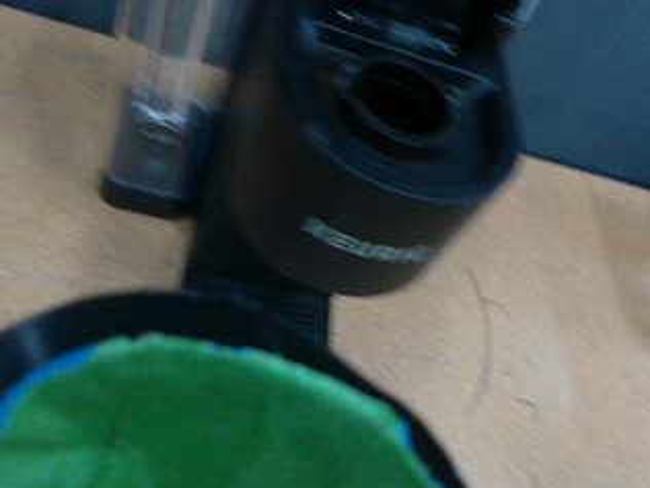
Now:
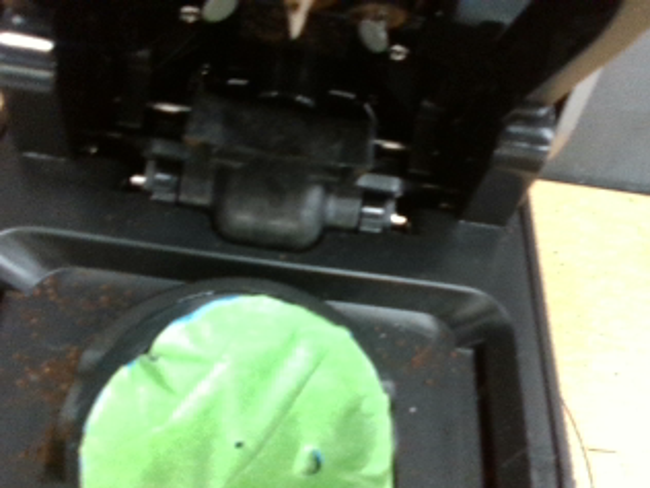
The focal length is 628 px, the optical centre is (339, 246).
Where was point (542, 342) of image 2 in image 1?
[500, 94]
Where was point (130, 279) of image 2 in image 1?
[334, 47]
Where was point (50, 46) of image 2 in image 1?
out of view
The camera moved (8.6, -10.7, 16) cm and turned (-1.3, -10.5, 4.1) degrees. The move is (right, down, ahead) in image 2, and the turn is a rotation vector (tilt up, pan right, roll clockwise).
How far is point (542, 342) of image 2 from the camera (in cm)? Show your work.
Same point in image 1: (500, 94)
Lens distortion: small
Without the rotation = (500, 94) rotated by (1.3, 10.5, -4.1) degrees = (619, 52)
Shift in y = 52 − 342 = -290 px
Pixels from centre = 52 − 246 = -194 px
Depth = (focal length × move down − pixels from centre × move ahead) / shift = (628 × (-10.7) − (-194) × 16) / (-290) = (-6719.6 − (-3104)) / (-290) = -3615.6 / (-290) = 12.5 cm
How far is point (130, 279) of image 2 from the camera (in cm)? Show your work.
Same point in image 1: (334, 47)
Lens distortion: small
Without the rotation = (334, 47) rotated by (1.3, 10.5, -4.1) degrees = (435, 25)
Shift in x = 435 − 130 = 305 px
Pixels from centre = 435 − 339 = 96 px
Depth = (focal length × move right − pixels from centre × move ahead) / shift = (628 × 8.6 − 96 × 16) / 305 = (5400.8 − 1536) / 305 = 3864.8 / 305 = 12.7 cm
